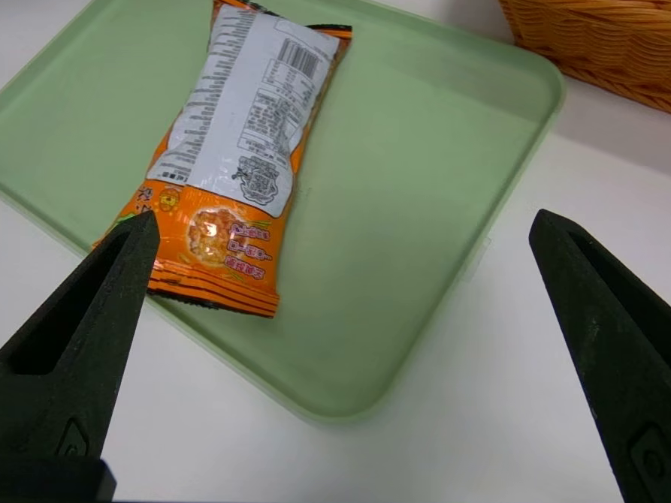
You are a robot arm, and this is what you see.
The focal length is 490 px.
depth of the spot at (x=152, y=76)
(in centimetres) It's about 37.2 centimetres away.
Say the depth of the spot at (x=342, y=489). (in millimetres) I'd say 242 millimetres.
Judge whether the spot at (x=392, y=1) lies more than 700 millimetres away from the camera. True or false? false
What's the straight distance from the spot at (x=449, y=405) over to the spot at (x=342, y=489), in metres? Around 0.068 metres, point to point.
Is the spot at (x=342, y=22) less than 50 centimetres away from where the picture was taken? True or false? true
